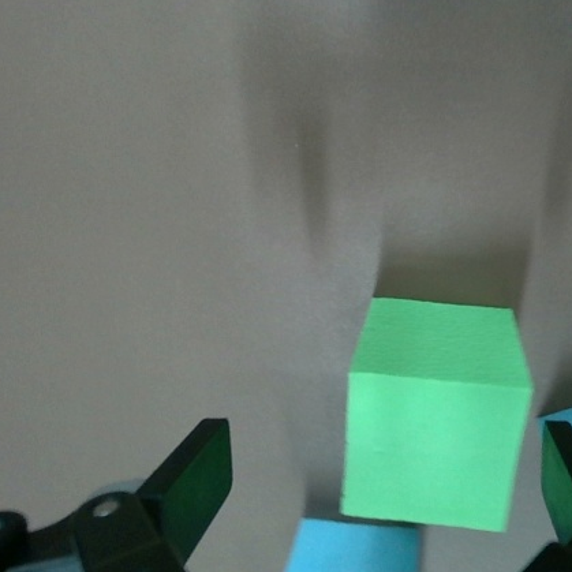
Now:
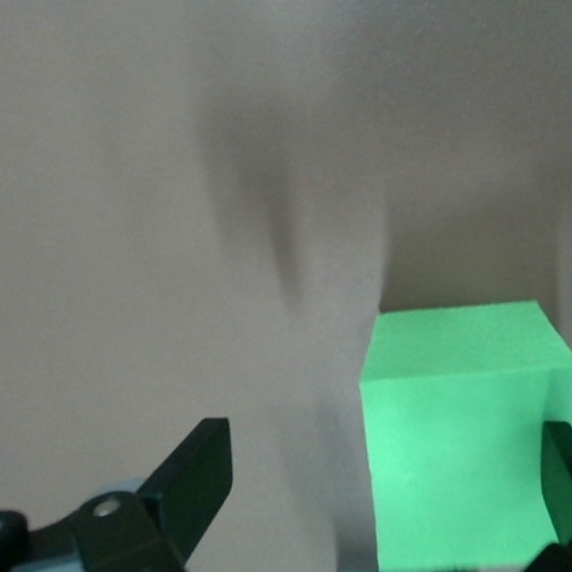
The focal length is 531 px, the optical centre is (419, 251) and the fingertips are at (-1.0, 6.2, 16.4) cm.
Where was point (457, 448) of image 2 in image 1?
[422, 436]
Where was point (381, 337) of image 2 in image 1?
[373, 325]
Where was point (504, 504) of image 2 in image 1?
[451, 482]
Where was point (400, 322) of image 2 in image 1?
[391, 311]
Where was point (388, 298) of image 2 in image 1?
[383, 285]
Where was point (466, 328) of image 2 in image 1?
[446, 329]
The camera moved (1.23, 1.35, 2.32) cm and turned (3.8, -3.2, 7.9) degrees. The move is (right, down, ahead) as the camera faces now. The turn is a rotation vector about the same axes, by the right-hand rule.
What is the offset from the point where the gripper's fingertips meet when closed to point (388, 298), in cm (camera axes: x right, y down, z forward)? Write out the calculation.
Match in image 1: (383, 285)
Lens distortion: small
With the camera's turn undone = (383, 285) rotated by (-3.8, 3.2, -7.9) degrees = (420, 323)
Shift in x = 420 − 388 = 32 px
Pixels from centre = 420 − 419 = 1 px
Depth = (focal length × move right − pixels from centre × move ahead) ÷ shift = (531 × 1.23 − 1 × 2.32) ÷ 32 = (653.13 − 2.32) ÷ 32 = 650.81 ÷ 32 = 20.3 cm
Right of the camera = (x − centre x) × depth ÷ focal length = (388 − 419) × 20.3 ÷ 531 = -1.2 cm
Down from the camera = (y − centre y) × depth ÷ focal length = (298 − 251) × 20.3 ÷ 531 = 1.8 cm
From the fingertips = (right, down, depth) − fingertips = (-1.2, 1.8, 20.3) − (-1.0, 6.2, 16.4) = (-0.2, -4.4, 3.9) cm
Between the fingers? no
